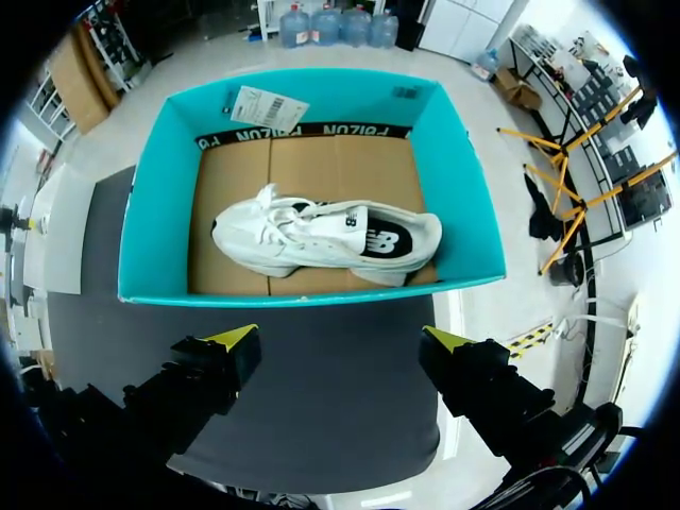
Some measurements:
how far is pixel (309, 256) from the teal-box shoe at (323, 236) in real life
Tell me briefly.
Just about 0.026 meters.
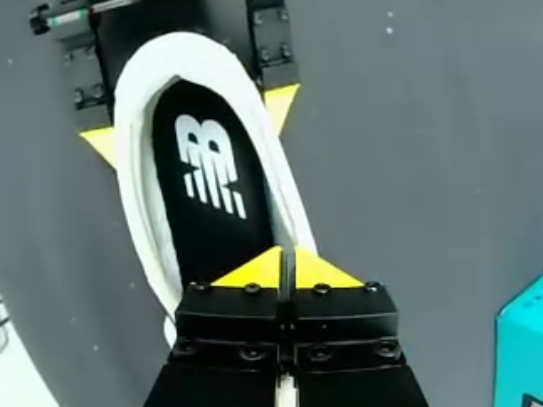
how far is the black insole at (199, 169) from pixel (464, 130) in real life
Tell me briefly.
Just about 0.224 meters.
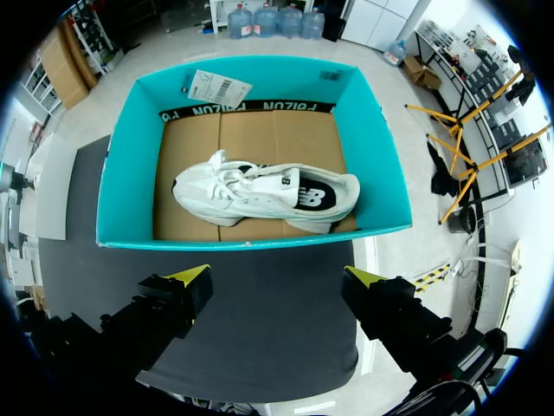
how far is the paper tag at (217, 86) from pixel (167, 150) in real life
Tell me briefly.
Just about 0.169 meters.
